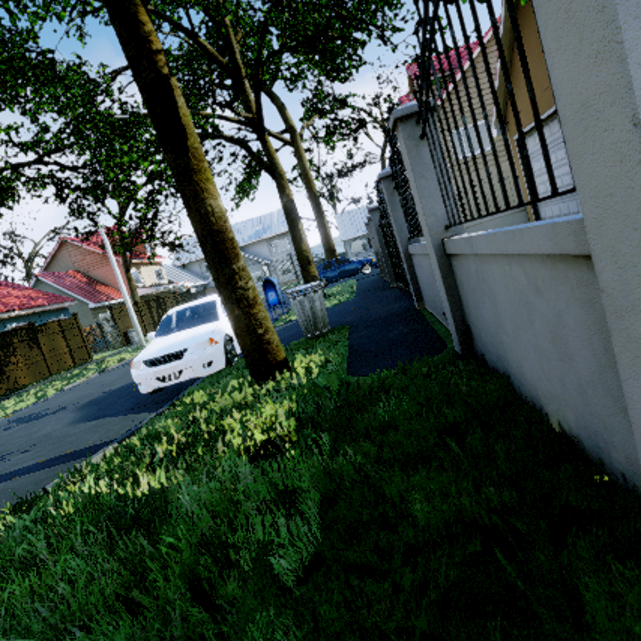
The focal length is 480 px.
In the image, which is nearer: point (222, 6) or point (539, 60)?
point (539, 60)

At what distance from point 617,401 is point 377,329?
5.83m

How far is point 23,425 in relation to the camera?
1017 cm

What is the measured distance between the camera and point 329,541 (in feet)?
8.03

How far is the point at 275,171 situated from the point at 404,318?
37.4 feet

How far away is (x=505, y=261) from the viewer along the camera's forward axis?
2.92 meters

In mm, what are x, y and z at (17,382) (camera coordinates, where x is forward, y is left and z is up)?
(20306, 12662, -2588)

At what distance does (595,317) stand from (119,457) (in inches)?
178

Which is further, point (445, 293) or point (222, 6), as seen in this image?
point (222, 6)

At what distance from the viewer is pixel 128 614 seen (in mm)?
2228

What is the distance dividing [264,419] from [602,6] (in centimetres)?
353

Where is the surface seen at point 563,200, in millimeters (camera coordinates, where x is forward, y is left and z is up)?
(11746, -5999, 2950)

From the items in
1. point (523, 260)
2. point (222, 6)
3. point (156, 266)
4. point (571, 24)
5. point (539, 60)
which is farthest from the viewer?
point (156, 266)

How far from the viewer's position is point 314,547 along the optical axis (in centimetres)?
239

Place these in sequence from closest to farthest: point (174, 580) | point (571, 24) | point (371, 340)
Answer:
point (571, 24) → point (174, 580) → point (371, 340)

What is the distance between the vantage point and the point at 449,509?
235 cm

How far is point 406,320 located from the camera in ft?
25.5

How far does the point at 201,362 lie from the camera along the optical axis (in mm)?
8188

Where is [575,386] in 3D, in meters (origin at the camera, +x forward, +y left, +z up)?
(2.35, -1.26, -0.33)

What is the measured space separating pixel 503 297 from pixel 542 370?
0.60 m

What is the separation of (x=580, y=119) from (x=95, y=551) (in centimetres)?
310

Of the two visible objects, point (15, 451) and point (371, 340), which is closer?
point (371, 340)

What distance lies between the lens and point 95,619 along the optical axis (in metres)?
2.08
